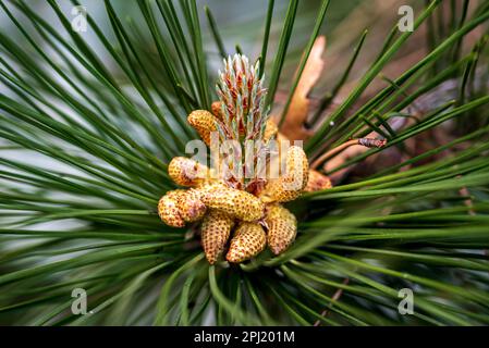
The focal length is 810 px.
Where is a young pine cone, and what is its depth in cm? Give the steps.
Position in the image: (289, 178)
Opposite edges: (273, 201), (305, 153)
Size in the image = √((305 - 273)² + (201 - 153)²) = 58 px
True size ≈ 1.8 cm
Depth = focal length × true size / size in the image = 810 × 1.8 / 58 = 25.1 cm
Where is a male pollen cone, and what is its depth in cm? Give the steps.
Position in the image: (234, 202)
Opposite edges: (204, 193), (264, 212)
Size in the image = √((264 - 204)² + (212 - 193)²) = 63 px
True size ≈ 1.9 cm
Depth = focal length × true size / size in the image = 810 × 1.9 / 63 = 24.4 cm
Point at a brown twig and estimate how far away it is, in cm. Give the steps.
Position in the image: (346, 145)
Opposite edges: (310, 164), (384, 139)
Size in the image = √((384 - 310)² + (164 - 139)²) = 78 px
True size ≈ 2.3 cm
Depth = focal length × true size / size in the image = 810 × 2.3 / 78 = 23.9 cm
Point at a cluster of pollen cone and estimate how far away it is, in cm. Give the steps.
Position in the image: (230, 196)
Opposite edges: (236, 261), (241, 57)
Size in the image = √((241 - 236)² + (261 - 57)²) = 204 px
True size ≈ 6.4 cm
Depth = focal length × true size / size in the image = 810 × 6.4 / 204 = 25.4 cm
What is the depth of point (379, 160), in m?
0.309
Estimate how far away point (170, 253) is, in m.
0.261
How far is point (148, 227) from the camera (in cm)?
26.8
